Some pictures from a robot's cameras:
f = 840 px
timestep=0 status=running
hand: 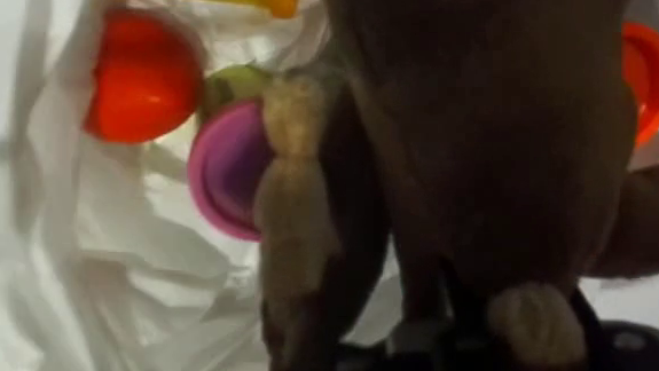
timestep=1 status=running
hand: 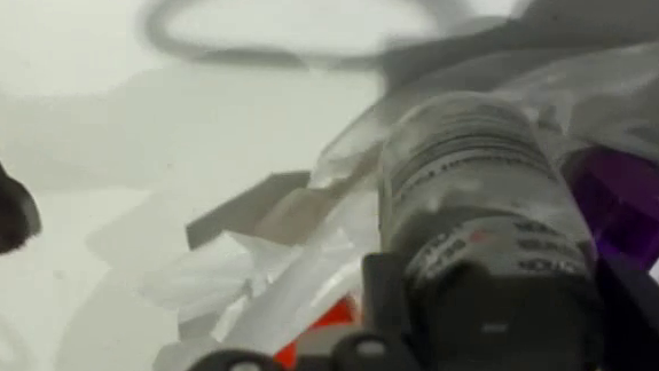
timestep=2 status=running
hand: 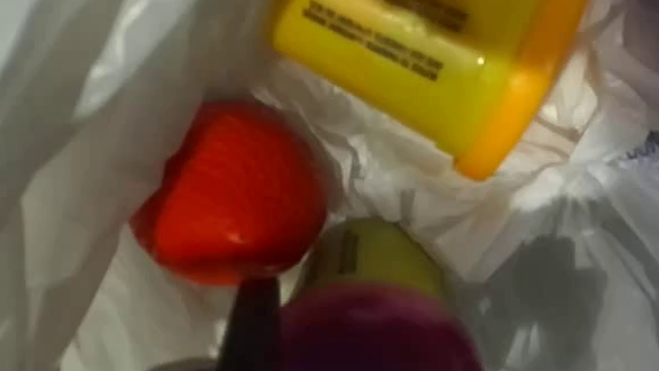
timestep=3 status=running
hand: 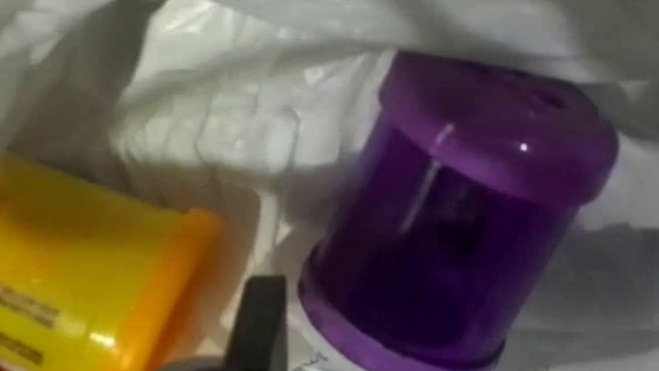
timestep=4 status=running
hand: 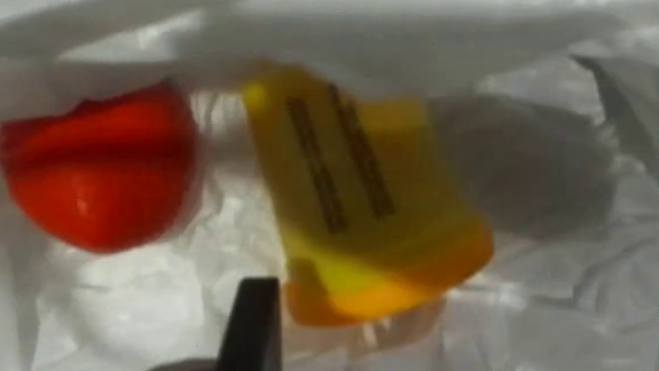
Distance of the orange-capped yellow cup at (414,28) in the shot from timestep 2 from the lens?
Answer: 159 millimeters.
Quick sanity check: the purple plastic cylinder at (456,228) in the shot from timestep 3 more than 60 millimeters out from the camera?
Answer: Yes.
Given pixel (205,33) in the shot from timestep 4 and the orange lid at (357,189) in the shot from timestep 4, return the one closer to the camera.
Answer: Pixel (205,33) in the shot from timestep 4.
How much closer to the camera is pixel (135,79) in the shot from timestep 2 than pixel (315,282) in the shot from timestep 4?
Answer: 52 millimeters.
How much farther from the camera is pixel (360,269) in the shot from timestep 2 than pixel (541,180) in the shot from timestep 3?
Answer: 35 millimeters.
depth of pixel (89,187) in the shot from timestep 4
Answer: 176 millimeters.
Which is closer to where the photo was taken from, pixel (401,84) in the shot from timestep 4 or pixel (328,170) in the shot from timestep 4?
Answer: Pixel (401,84) in the shot from timestep 4.
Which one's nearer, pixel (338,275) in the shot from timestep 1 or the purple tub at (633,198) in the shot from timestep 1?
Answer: Pixel (338,275) in the shot from timestep 1.
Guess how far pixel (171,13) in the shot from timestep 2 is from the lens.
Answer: 121 millimeters.
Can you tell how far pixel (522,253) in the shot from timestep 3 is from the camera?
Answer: 157 millimeters.
